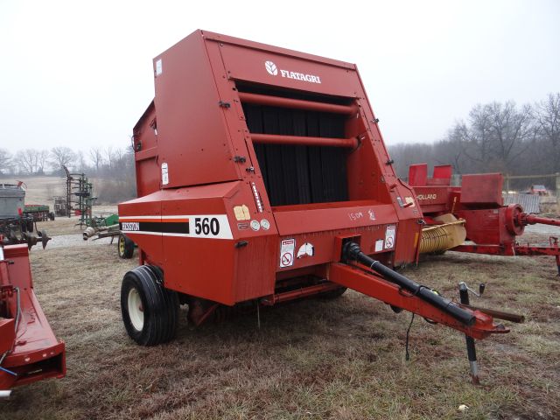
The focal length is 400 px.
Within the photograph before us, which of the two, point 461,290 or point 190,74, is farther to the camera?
point 190,74

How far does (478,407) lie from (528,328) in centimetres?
171

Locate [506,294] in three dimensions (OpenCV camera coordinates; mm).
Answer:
(2813, 1050, 5027)

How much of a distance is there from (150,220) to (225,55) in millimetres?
1638

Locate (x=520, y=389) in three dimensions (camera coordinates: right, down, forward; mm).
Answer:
(1585, 1187, 2668)

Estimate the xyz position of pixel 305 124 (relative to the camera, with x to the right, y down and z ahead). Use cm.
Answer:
(26, -86, 407)

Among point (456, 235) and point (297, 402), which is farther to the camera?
point (456, 235)

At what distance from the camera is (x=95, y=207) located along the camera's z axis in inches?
1620

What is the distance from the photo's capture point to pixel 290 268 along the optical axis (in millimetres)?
3178

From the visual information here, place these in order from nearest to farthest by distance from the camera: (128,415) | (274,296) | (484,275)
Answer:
(128,415)
(274,296)
(484,275)

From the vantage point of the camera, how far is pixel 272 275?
3.04 meters

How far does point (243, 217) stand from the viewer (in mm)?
2863

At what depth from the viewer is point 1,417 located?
2.55 metres

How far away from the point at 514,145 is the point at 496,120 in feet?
12.4

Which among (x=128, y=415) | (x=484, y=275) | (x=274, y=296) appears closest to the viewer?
(x=128, y=415)

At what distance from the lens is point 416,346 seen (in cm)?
341

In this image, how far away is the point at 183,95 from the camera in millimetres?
3625

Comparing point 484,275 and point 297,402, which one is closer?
point 297,402

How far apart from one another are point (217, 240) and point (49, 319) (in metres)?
3.04

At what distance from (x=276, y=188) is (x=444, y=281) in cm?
340

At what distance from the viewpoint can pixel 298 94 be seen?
13.0 feet

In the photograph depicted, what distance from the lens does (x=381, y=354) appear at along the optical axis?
330 cm

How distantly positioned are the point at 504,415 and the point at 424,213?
17.7ft
